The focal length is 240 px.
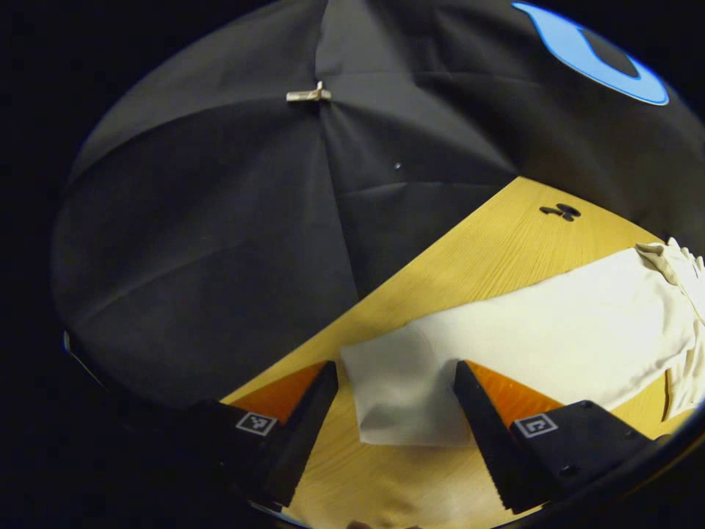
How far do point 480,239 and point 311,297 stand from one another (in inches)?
17.90

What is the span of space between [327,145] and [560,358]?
56.1cm

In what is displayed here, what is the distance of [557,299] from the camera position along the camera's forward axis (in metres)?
0.151

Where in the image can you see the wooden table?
(487,242)

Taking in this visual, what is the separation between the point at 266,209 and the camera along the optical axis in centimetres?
45.9

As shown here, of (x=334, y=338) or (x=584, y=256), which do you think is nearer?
(x=334, y=338)

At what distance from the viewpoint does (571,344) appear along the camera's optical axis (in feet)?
0.370

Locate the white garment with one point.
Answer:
[561, 334]

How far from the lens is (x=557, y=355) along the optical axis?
11.0 centimetres

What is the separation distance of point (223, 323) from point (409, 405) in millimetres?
506

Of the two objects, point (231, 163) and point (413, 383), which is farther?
point (231, 163)

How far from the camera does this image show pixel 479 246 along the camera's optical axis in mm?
238

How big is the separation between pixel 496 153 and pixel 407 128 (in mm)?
223

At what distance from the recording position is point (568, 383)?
0.292 feet

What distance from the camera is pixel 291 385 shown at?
0.363ft

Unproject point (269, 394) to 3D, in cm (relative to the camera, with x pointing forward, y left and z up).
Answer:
(10.0, 4.7, -7.4)

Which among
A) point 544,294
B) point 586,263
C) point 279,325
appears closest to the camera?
point 544,294

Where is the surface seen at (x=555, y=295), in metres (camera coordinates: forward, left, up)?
(0.155, -0.184, -0.033)

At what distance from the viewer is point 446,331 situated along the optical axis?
5.99 inches
